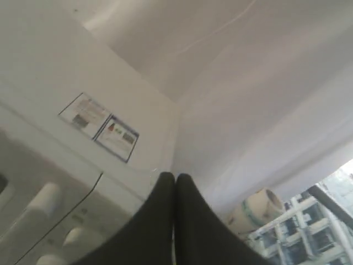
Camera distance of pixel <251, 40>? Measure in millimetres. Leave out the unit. 578
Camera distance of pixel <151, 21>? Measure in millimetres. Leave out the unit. 573
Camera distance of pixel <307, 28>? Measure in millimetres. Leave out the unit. 548
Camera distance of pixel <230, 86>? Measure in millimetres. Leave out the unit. 637
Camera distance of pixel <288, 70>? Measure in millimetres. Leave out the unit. 597
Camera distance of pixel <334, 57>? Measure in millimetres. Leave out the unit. 565
